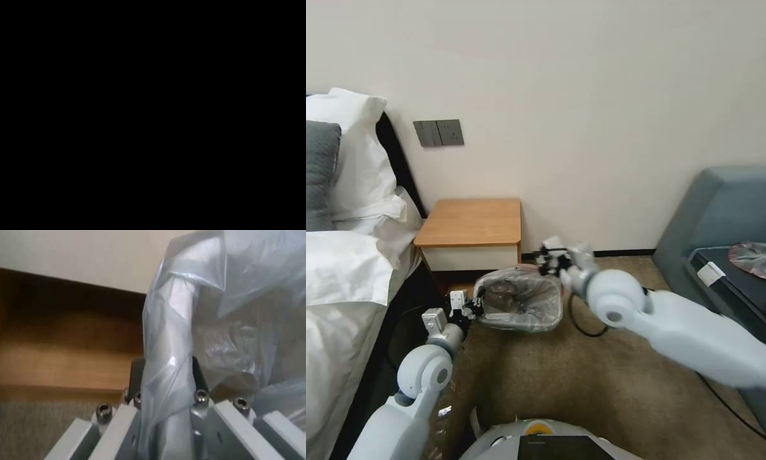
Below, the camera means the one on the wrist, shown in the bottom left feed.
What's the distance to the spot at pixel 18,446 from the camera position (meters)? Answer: 0.385 m
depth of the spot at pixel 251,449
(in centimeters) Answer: 6.9 cm
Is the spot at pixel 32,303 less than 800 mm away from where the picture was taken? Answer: yes
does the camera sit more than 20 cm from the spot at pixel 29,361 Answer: yes
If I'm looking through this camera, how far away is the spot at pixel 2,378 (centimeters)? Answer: 38.1 cm
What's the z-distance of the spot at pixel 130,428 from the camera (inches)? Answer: 3.4 in
